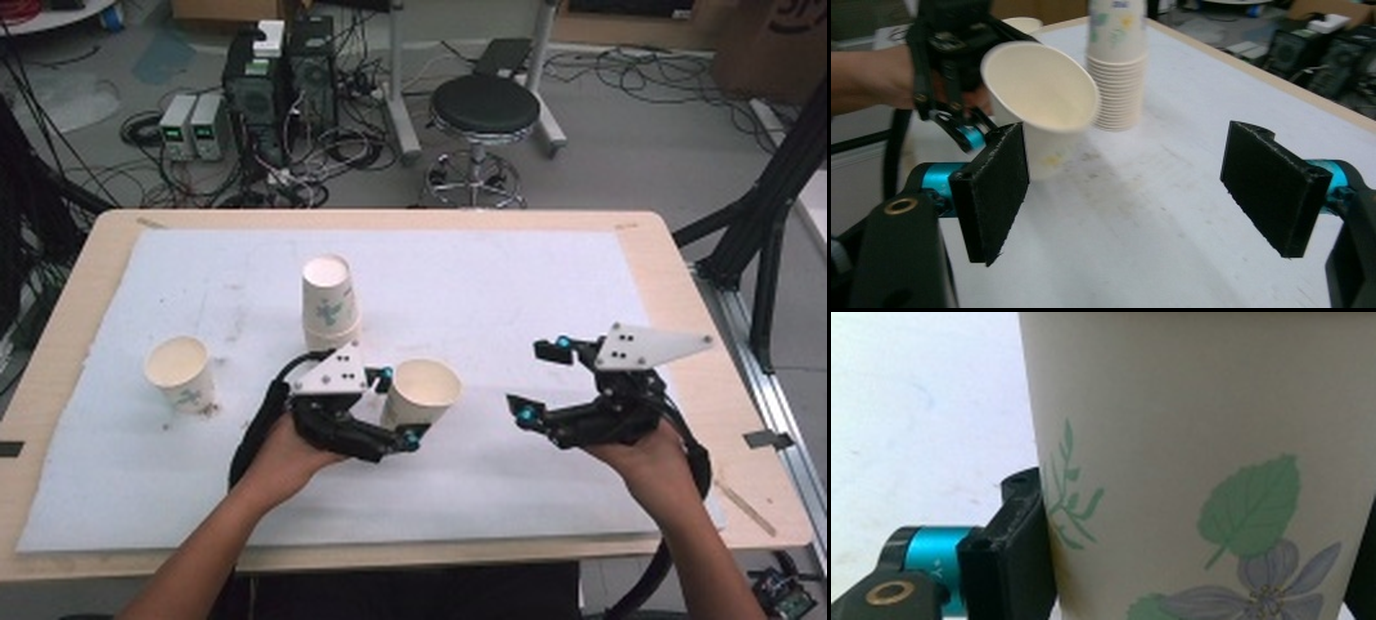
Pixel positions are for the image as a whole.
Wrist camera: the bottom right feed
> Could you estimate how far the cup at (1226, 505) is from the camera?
66 mm.
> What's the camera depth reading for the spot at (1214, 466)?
64 mm.
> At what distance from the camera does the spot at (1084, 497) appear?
75 mm.
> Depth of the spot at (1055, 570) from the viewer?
91 mm.
